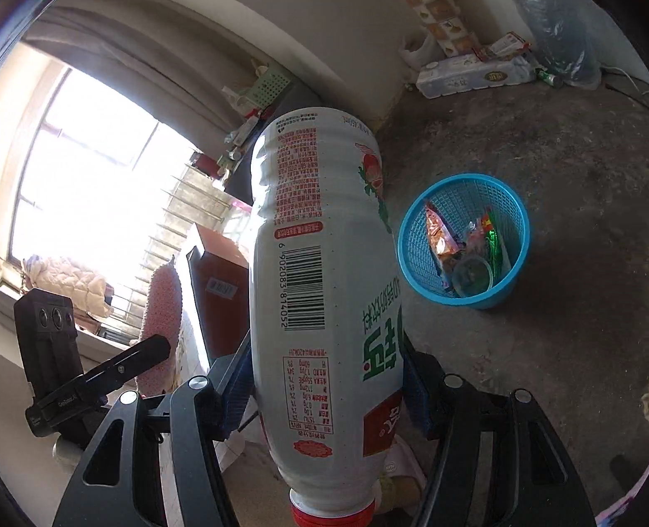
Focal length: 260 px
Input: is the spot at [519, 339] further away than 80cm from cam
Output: no
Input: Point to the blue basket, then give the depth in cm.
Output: [509, 212], 37.0cm
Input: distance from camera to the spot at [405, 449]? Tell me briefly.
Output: The spot at [405, 449] appears at a camera distance of 46.4cm.
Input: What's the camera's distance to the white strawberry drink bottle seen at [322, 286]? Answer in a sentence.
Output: From the viewpoint of this photo, the white strawberry drink bottle seen at [322, 286] is 7.9cm away.
